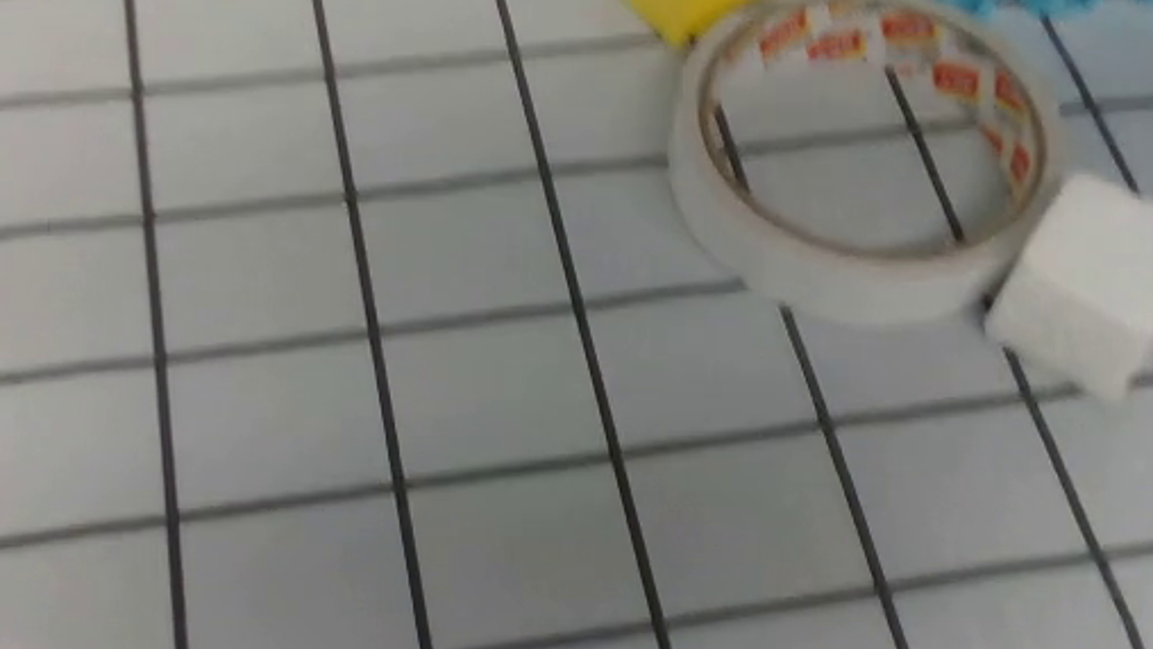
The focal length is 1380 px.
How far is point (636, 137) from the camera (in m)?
0.363
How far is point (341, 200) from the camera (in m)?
0.349
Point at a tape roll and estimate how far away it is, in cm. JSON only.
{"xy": [918, 39], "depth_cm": 36.9}
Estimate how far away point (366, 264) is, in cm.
33.9
